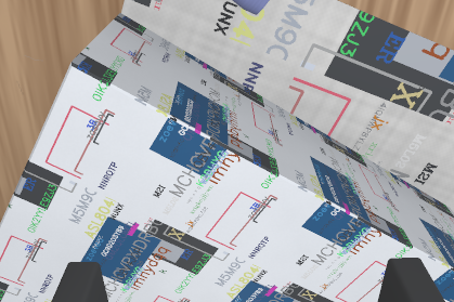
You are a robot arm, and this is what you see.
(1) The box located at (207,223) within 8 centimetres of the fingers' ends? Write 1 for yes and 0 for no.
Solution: 1
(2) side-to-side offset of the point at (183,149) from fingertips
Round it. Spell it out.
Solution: Left by two centimetres
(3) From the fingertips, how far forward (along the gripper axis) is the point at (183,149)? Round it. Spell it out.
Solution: Five centimetres
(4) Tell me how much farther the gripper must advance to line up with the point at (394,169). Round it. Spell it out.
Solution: Thirteen centimetres
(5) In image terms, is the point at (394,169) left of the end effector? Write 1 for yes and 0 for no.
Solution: 0
